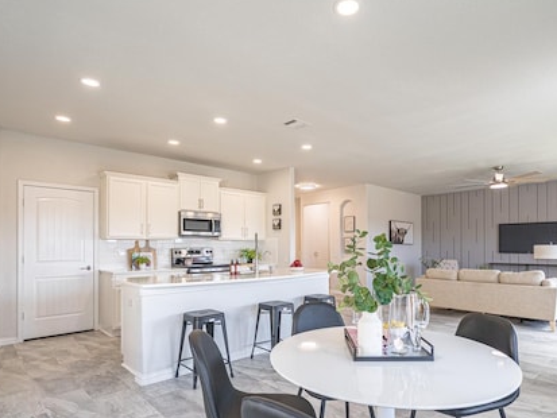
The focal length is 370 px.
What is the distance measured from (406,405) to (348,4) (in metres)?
2.16

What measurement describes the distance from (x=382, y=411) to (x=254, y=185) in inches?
240

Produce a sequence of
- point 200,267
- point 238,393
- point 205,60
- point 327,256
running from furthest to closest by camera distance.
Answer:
point 327,256
point 200,267
point 205,60
point 238,393

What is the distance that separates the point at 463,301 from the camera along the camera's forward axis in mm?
5851

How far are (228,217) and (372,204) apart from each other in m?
3.56

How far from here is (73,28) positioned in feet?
8.64

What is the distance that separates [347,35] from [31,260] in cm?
472

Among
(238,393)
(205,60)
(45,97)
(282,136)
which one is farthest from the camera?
(282,136)

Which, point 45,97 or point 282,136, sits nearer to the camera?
point 45,97

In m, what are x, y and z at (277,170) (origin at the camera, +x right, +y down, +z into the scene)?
(0.01, -0.70, 6.99)

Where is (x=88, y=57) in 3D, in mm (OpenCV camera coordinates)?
(-1425, -1135, 2994)

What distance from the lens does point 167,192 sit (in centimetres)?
586

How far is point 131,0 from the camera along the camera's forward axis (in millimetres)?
2319

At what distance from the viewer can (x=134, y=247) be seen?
18.8ft

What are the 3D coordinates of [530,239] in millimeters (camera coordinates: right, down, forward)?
(5874, 715, 8048)

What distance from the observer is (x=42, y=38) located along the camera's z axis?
2761mm

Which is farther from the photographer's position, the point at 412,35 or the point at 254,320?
the point at 254,320

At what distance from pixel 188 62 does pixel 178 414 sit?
2.70 metres

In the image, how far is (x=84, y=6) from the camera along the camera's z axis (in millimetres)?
2387

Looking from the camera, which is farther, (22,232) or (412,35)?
(22,232)

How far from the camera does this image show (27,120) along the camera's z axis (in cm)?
451

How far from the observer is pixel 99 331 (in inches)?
206

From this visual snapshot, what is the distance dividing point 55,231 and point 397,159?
16.9 feet
